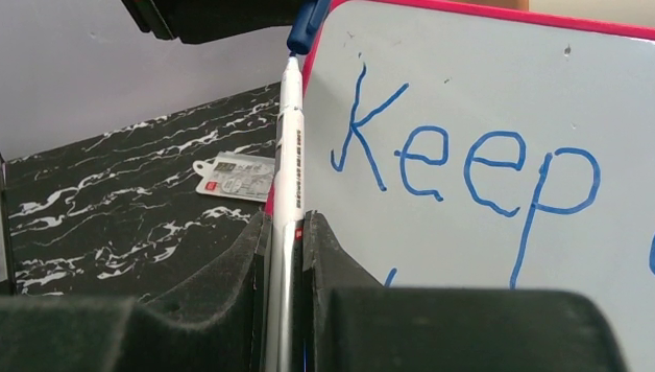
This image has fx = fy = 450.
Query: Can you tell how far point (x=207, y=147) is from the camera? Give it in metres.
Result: About 0.603 m.
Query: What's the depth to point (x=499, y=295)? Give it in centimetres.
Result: About 3.6 cm.
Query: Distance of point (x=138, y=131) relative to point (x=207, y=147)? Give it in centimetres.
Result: About 12.0 cm.
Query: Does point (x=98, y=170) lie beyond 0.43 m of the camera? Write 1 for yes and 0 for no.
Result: 1
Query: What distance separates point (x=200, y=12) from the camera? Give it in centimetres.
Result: About 20.6 cm.
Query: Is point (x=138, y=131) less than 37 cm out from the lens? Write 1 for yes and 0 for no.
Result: 0
